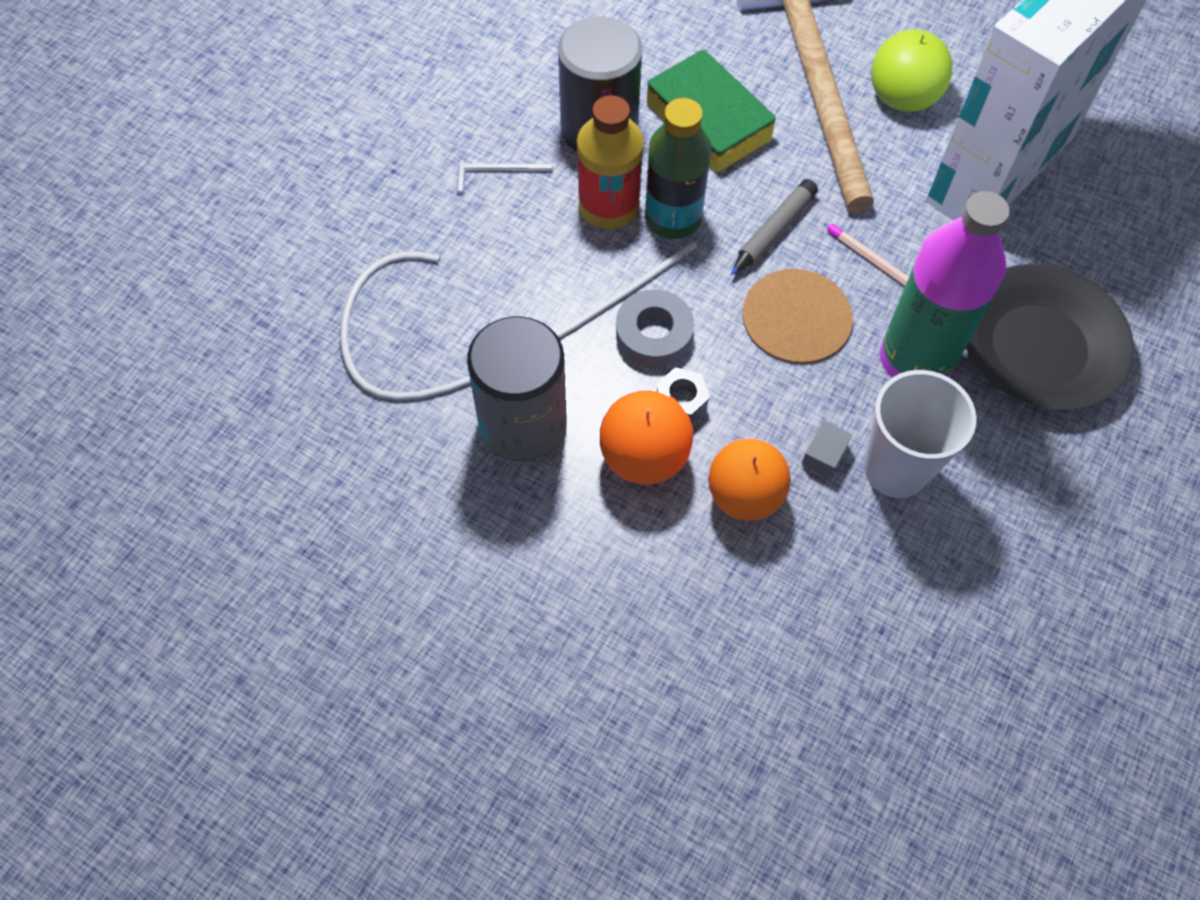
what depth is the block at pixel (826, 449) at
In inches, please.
37.6 inches
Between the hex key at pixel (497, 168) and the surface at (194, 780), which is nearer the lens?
The surface at (194, 780)
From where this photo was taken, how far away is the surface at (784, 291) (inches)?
41.1 inches
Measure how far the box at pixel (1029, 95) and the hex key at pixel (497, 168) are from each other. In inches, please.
18.3 inches
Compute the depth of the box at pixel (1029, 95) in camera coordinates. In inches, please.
36.5 inches
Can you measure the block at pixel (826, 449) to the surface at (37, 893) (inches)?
26.1 inches
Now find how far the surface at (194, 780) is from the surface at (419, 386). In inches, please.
14.0 inches
